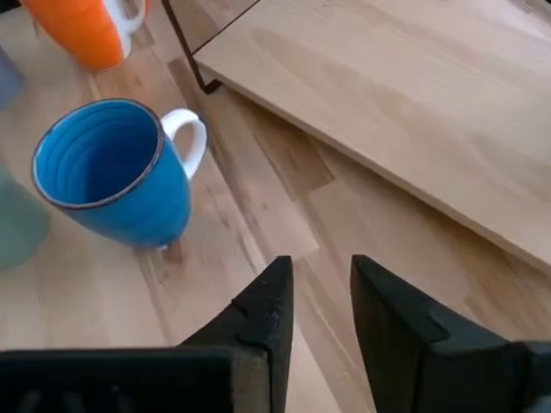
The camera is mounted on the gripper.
Query: Tell me which of pixel (14, 130) and pixel (440, 111) is more distant from the lens.
Result: pixel (14, 130)
Query: If I drew a straight line from pixel (440, 111) to pixel (144, 59), how long would it be, in centimeters?
Result: 33.2
Query: Camera-wise, pixel (152, 357) or pixel (38, 260), which is closer?
Result: pixel (152, 357)
Query: What is the true 3D distance from pixel (14, 130) to pixel (222, 54), in centimeters?
Result: 24.4
